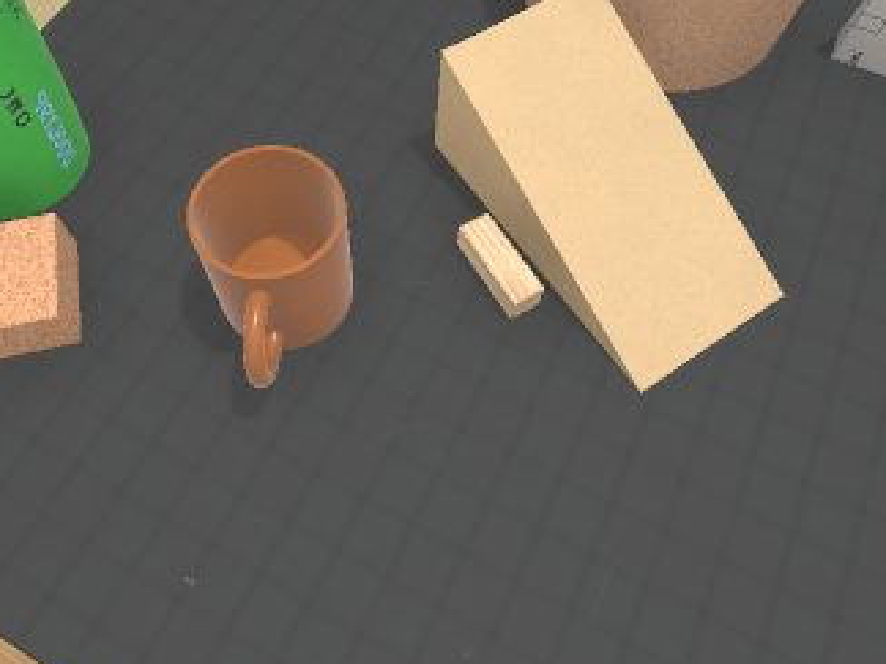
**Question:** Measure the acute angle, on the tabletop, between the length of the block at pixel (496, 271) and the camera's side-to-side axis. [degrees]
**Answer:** 58

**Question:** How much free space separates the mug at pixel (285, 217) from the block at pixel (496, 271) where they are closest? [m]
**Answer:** 0.065

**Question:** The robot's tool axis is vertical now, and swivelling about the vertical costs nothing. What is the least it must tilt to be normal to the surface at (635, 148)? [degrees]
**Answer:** 23

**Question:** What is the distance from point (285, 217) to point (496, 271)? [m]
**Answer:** 0.124

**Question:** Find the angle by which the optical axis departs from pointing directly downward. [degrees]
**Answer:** 23

